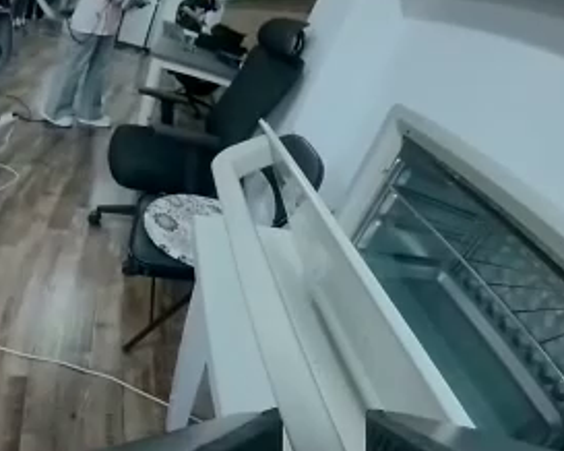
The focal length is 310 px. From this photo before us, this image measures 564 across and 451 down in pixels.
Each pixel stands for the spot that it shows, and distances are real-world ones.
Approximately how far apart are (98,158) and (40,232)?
821 mm

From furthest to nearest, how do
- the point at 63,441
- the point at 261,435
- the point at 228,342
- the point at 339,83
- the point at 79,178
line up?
the point at 79,178 > the point at 339,83 > the point at 63,441 > the point at 228,342 > the point at 261,435

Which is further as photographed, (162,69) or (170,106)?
(162,69)

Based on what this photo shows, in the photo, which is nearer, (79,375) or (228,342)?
(228,342)

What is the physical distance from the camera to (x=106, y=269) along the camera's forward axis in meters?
1.267

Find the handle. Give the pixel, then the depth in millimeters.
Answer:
[269, 307], 122 millimeters

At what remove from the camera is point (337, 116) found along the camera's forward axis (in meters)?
1.161

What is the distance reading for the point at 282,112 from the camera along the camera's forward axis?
50.17 inches

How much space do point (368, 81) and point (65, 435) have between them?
1.536 metres

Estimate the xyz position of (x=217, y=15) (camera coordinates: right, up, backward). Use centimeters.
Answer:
(-94.1, 290.8, -399.0)

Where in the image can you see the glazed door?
[333,282]

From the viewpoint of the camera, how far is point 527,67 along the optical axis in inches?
22.46

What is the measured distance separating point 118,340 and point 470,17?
155.6cm

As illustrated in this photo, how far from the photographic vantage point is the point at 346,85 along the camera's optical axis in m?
1.103

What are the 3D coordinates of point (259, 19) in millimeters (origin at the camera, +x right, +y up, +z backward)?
(-249, 1905, -2683)

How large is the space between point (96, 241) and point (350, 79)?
4.225 ft

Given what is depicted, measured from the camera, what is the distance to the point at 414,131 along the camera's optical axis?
281 mm

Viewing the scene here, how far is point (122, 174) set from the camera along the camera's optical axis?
3.693ft

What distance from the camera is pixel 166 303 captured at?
1.265 m
